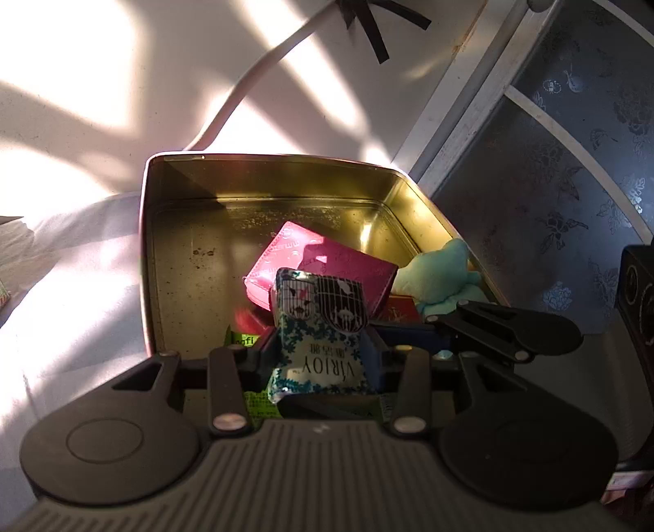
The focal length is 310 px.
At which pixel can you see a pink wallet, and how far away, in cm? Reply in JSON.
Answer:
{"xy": [322, 255], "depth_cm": 23.0}

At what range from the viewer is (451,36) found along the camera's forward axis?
1.127ft

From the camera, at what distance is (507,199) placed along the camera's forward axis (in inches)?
17.50

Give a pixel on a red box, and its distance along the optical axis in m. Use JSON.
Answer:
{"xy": [398, 308], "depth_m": 0.267}

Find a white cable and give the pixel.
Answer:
[254, 77]

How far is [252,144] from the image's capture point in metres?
0.345

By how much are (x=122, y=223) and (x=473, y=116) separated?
0.537m

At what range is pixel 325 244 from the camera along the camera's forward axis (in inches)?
9.29

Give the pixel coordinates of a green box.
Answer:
(243, 339)

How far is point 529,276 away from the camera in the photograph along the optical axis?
439mm

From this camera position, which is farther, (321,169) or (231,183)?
(321,169)

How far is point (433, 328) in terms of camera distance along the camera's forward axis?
161 mm

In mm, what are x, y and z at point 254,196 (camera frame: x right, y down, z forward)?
(-70, -73, 323)

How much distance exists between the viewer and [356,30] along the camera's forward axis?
276mm

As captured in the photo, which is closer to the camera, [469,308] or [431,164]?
[469,308]

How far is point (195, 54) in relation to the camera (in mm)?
214

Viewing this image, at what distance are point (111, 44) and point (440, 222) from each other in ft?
1.244

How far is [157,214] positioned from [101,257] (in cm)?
7.0

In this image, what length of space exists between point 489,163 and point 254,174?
0.404 meters

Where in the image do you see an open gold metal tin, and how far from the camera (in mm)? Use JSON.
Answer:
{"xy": [171, 221], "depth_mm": 267}

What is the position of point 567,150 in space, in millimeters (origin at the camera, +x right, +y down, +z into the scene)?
(388, -175, 332)

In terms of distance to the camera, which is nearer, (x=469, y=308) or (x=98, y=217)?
(x=469, y=308)

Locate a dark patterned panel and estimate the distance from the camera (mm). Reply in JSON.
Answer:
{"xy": [551, 196], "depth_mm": 377}
